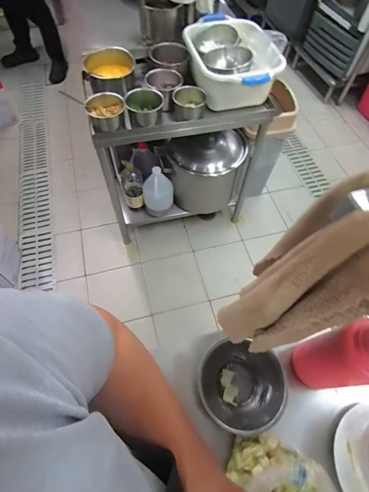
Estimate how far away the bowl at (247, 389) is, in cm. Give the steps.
Opposite edges: (245, 340), (244, 437)
Actual size ≈ 17.2 cm
Size in the image = √((245 - 244)² + (437 - 340)²) = 97 px
Focal length ≈ 290 px
Depth = focal length · actual size / size in the image = 290 · 17.2 / 97 = 51.4 cm
